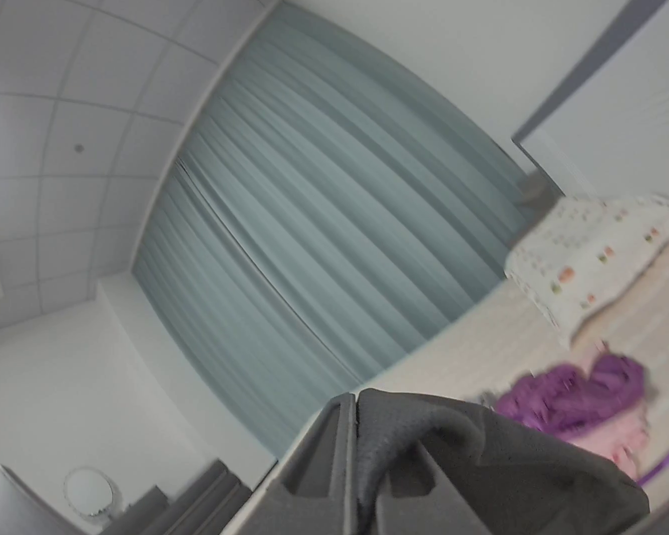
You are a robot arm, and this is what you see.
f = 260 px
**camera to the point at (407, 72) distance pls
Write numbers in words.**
one hundred twenty-nine centimetres

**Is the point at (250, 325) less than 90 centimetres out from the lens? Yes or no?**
no

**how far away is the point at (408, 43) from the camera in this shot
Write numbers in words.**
ninety-seven centimetres

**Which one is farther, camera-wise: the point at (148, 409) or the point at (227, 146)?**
the point at (148, 409)

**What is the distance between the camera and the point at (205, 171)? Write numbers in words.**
two hundred two centimetres

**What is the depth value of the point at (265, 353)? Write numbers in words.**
two hundred twelve centimetres

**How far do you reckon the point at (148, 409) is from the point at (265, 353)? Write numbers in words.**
one hundred sixty-three centimetres

